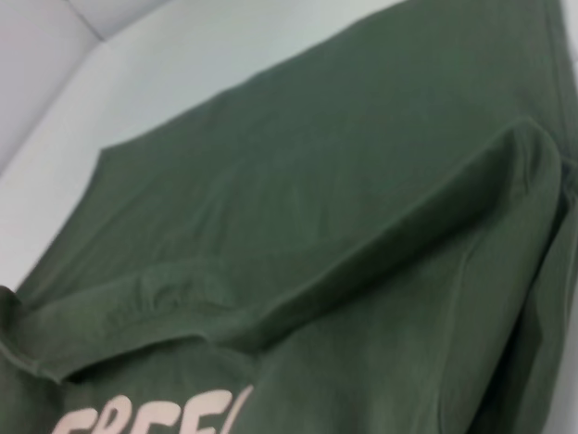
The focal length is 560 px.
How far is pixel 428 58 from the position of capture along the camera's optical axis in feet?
1.385

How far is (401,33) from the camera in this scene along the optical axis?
1.538ft

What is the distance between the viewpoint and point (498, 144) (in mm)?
318

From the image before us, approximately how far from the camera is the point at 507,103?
344mm

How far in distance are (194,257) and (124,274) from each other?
0.082m

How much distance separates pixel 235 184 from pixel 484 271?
242 mm

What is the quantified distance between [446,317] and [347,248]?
7.7cm

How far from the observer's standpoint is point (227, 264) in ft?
1.296

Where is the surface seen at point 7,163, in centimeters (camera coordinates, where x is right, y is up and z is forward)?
(-48.7, 9.2, 99.0)

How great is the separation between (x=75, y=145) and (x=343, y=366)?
64.8cm

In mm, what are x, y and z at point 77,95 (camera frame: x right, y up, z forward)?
(-376, 217, 1013)

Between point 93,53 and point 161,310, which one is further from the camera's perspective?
point 93,53

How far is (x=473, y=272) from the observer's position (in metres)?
0.282

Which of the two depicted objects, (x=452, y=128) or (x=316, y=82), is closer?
(x=452, y=128)

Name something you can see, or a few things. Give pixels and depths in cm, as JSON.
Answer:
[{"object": "matching fold ridge", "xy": [402, 229], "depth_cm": 31.4}]

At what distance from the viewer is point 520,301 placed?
0.257 metres

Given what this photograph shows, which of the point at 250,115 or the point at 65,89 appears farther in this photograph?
the point at 65,89

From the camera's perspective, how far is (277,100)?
0.525 meters
